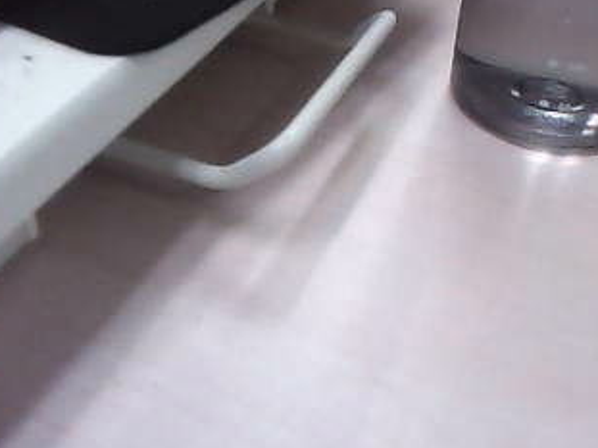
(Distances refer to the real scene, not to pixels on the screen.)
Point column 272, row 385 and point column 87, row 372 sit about 4.3 centimeters from each other.
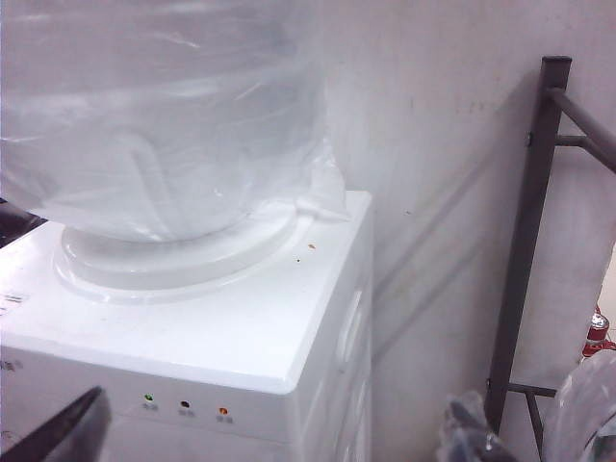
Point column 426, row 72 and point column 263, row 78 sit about 21.9 centimeters from each other.
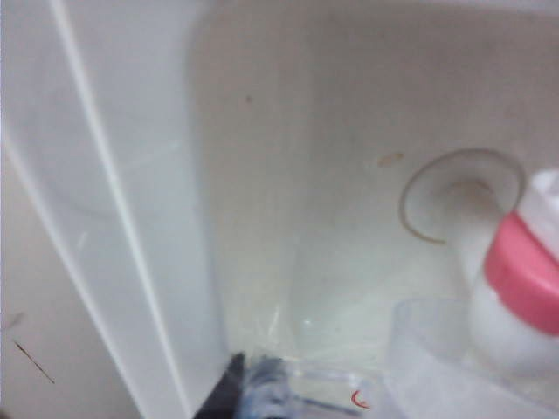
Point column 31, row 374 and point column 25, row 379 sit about 0.3 centimeters from each other.
